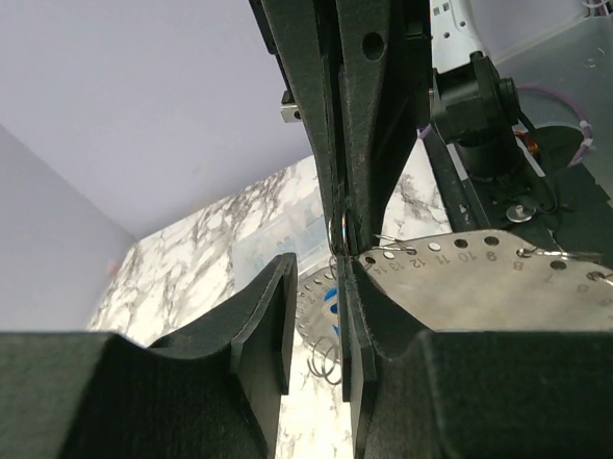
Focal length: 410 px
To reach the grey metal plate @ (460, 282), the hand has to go right.
